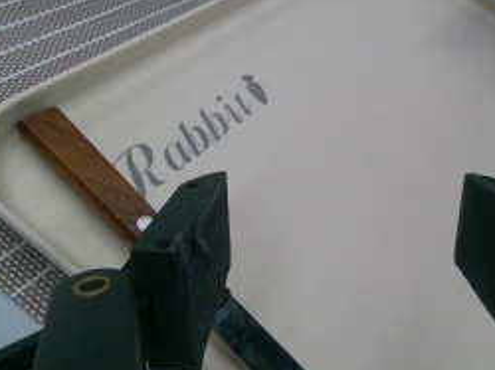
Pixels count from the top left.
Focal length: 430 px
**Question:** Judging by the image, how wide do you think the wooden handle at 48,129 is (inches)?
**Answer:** 0.5

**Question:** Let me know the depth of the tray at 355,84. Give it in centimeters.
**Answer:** 25.1

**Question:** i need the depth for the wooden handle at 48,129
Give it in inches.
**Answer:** 6.1

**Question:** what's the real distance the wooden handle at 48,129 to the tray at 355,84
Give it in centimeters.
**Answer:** 16.2

